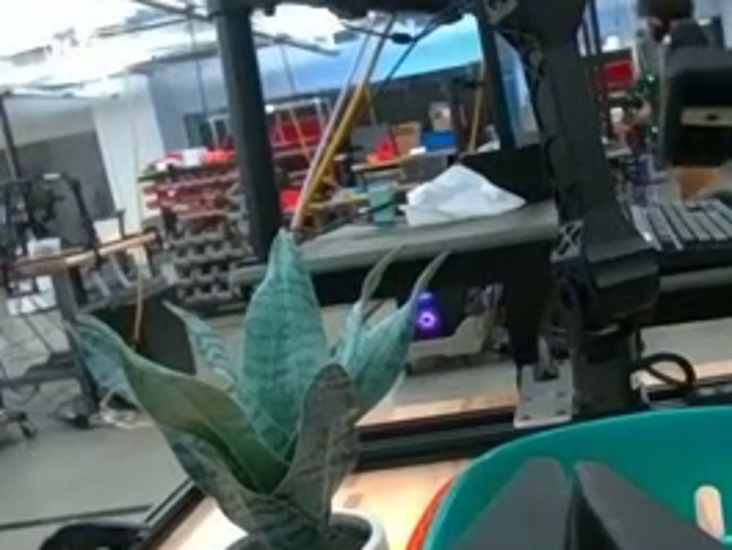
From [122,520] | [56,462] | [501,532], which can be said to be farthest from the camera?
[56,462]

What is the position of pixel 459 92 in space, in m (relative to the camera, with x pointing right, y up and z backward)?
(0.448, 0.841, -4.204)

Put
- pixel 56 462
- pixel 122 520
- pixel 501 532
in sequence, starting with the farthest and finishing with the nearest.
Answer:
pixel 56 462 → pixel 122 520 → pixel 501 532

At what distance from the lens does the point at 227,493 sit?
47.1 centimetres

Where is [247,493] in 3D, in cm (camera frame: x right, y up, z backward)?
(-6.0, -11.3, -46.6)

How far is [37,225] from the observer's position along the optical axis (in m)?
4.757

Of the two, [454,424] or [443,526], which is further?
[454,424]

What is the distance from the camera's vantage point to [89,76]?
16.531ft

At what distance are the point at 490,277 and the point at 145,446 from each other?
2.848 metres

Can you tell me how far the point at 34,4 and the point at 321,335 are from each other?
495.6cm

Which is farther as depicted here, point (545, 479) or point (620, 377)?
point (620, 377)

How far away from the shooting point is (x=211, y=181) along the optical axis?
459.1 centimetres

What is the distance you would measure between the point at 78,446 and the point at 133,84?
2100 millimetres

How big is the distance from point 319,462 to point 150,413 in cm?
8.7

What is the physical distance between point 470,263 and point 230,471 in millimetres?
654

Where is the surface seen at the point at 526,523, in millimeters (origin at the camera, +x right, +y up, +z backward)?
(15, -24, -83)

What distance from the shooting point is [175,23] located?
496.3 centimetres

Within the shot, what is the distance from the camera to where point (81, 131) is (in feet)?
16.603

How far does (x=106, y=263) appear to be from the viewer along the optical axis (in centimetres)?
459.1

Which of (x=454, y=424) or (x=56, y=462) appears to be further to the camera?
(x=56, y=462)

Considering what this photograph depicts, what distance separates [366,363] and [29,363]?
4395 millimetres

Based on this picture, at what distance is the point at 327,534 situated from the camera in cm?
48.3

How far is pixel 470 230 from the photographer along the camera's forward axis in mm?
1149
